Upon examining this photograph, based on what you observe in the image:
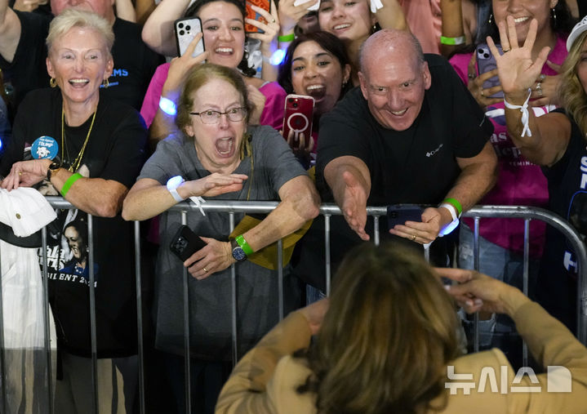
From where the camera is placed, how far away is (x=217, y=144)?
7.50m

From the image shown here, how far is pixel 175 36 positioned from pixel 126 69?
27.0 inches

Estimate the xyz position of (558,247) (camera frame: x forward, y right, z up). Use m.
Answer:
(7.64, 1.21, -0.18)

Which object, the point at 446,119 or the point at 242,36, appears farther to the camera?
the point at 242,36

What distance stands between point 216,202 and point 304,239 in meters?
0.66

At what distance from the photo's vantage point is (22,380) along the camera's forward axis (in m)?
7.84

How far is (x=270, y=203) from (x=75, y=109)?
145cm

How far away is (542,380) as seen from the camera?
460 centimetres

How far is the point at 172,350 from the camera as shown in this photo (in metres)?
7.63

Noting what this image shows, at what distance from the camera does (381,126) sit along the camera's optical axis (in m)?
7.55

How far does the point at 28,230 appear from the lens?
753 cm

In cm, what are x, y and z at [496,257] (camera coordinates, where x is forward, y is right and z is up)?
(805, 98, -24)

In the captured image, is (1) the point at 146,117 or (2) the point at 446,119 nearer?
(2) the point at 446,119

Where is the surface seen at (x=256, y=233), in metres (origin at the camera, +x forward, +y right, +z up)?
(7.18, -0.16, -0.11)

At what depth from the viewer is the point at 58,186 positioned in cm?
757

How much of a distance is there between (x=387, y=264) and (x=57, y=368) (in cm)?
388

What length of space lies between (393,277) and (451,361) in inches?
10.8

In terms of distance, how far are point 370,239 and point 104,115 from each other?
60.9 inches

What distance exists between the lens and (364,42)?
299 inches

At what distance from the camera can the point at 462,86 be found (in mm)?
7684

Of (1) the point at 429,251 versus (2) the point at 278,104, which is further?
(2) the point at 278,104
